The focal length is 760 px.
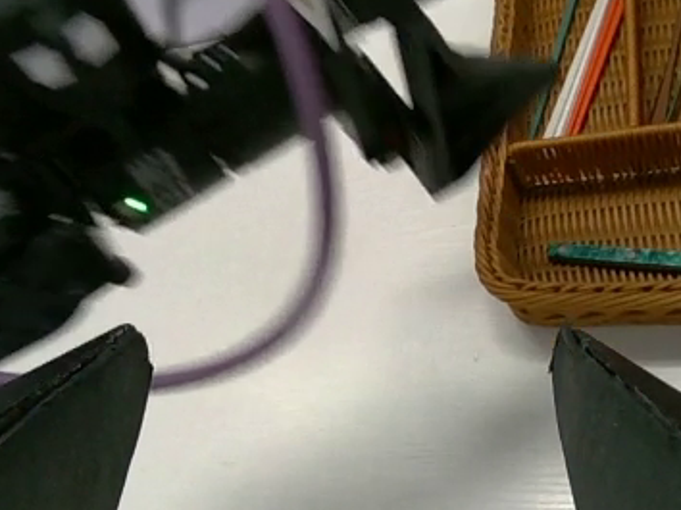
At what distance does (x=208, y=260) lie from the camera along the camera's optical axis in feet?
2.231

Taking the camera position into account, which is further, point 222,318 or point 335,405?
point 222,318

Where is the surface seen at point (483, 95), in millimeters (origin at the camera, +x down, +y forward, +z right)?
(-68, 319, 61)

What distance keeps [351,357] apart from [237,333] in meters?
0.109

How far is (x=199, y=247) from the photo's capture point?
0.694 m

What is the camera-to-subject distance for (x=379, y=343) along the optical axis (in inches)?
22.00

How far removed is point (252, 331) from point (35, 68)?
37.7cm

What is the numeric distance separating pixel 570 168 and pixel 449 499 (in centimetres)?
24.5

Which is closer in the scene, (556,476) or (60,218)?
(60,218)

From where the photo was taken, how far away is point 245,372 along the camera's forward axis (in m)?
0.597

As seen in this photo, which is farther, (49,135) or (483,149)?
(483,149)

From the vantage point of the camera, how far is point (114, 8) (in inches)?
10.33

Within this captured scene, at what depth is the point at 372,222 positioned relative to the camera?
2.050ft

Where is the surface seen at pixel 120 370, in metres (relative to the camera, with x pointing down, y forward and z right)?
(0.020, 0.135, -0.039)

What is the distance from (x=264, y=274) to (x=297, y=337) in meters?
0.076

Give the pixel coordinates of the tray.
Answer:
[535,270]

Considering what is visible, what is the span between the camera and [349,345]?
56.9cm

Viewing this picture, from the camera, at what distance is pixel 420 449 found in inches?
19.71
